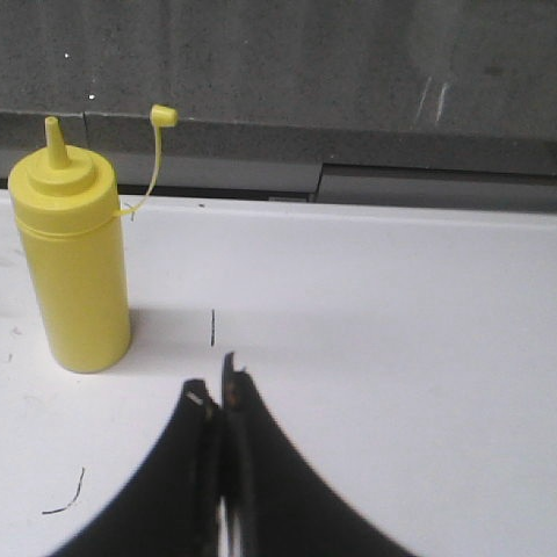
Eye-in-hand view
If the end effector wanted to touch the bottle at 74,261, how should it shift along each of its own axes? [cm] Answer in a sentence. Move the gripper 8 centimeters left, 5 centimeters down and 22 centimeters forward.
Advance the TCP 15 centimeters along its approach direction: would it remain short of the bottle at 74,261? Yes
